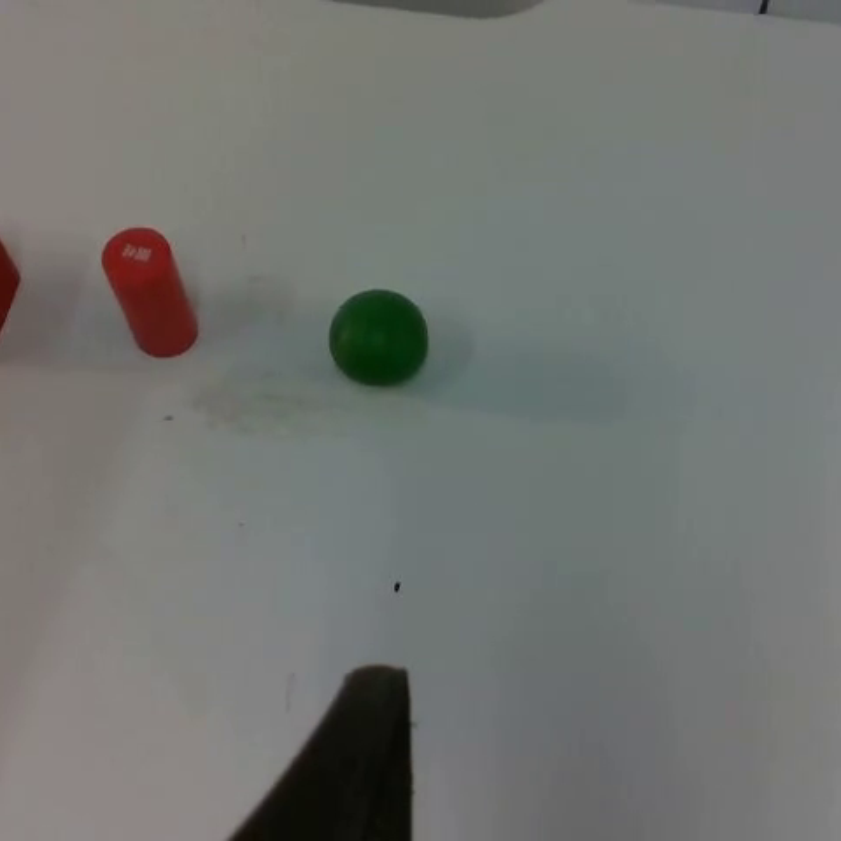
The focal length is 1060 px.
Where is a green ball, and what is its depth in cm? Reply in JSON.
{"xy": [379, 332], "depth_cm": 45.9}
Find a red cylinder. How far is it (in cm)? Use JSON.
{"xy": [137, 258], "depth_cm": 44.4}
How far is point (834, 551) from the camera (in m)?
0.453
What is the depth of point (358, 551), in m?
0.448
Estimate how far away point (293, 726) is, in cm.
41.2
